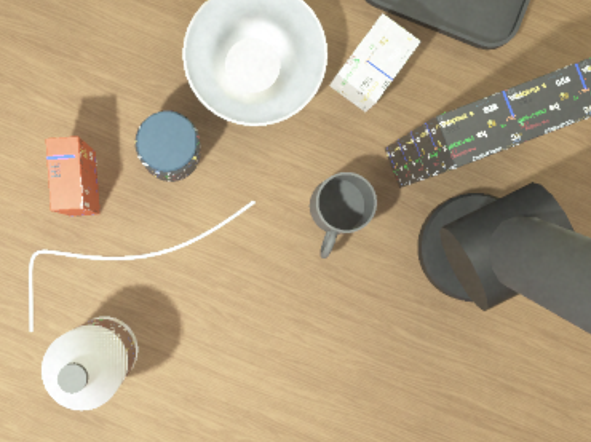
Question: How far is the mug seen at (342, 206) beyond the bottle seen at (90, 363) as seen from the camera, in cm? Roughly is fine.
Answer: 30

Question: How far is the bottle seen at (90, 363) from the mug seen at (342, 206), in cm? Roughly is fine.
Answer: 44

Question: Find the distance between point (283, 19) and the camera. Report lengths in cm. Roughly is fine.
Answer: 132

